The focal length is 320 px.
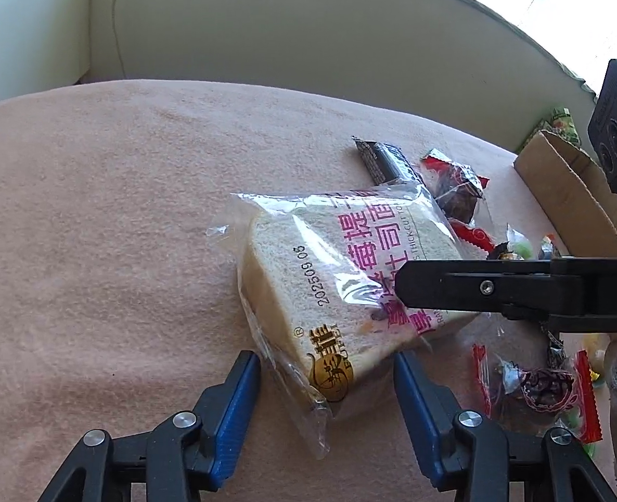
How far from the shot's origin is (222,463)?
6.6 cm

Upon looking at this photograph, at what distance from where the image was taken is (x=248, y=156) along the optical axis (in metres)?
0.20

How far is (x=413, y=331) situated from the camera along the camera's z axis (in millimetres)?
114

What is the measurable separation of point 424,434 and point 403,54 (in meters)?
0.73

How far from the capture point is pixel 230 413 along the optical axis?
80 mm

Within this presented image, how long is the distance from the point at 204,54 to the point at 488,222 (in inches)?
24.04

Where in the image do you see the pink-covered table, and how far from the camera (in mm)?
(73, 241), 134 mm

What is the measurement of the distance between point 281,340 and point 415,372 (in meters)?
0.05

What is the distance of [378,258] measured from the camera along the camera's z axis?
0.408 feet

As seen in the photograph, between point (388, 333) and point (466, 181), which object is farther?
point (466, 181)

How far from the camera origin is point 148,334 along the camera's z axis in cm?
11.9

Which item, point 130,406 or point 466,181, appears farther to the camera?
point 466,181

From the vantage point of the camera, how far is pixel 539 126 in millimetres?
735

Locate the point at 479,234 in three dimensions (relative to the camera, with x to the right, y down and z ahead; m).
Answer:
(0.113, -0.013, 0.192)

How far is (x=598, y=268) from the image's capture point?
0.06 meters

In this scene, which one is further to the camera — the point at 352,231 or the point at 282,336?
the point at 352,231

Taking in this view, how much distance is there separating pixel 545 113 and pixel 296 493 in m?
1.07

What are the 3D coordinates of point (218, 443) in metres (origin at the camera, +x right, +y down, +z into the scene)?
(-0.024, 0.048, 0.069)
